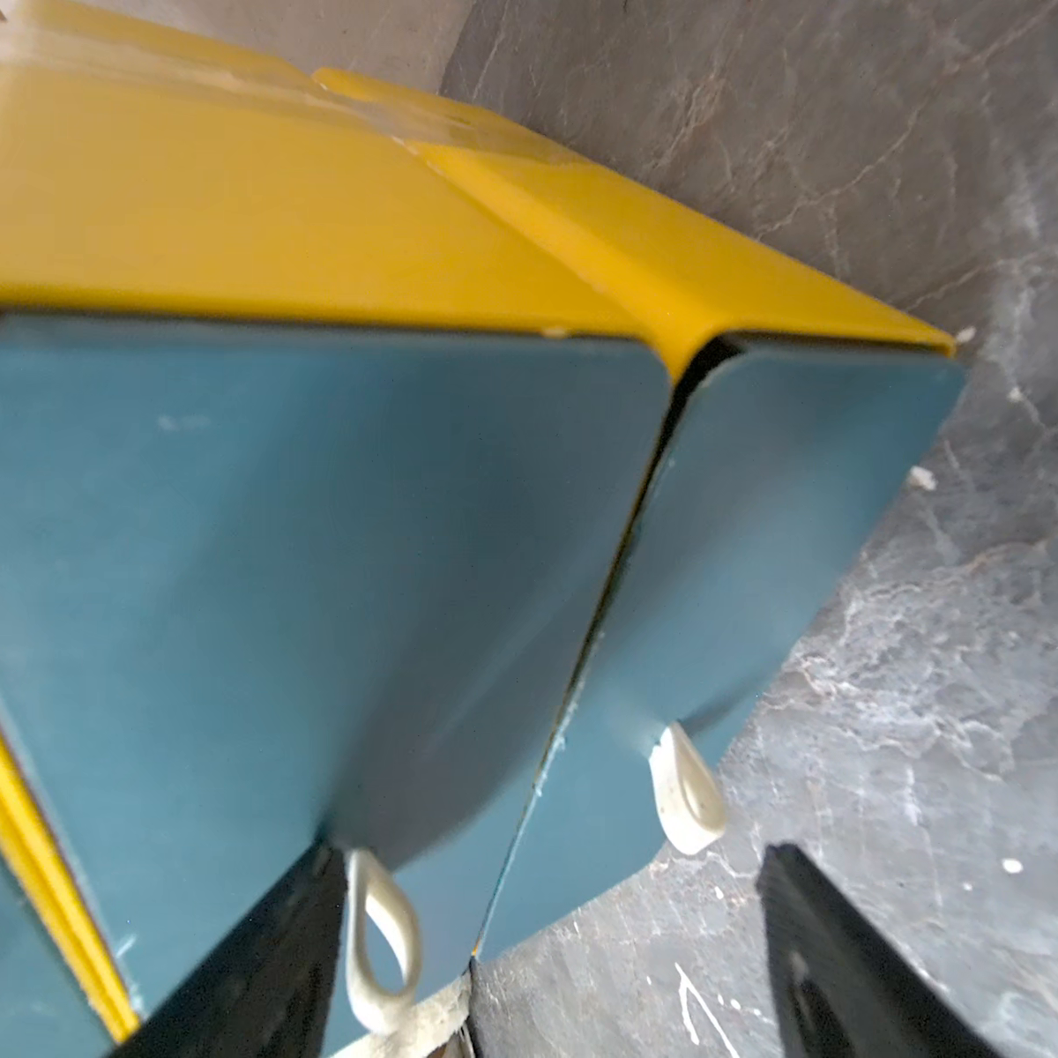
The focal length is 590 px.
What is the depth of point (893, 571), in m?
0.131
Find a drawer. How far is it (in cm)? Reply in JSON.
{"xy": [805, 428], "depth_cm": 9.4}
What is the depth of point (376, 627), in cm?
7.3
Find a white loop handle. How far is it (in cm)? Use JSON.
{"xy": [688, 795], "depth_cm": 13.0}
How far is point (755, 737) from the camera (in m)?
0.171
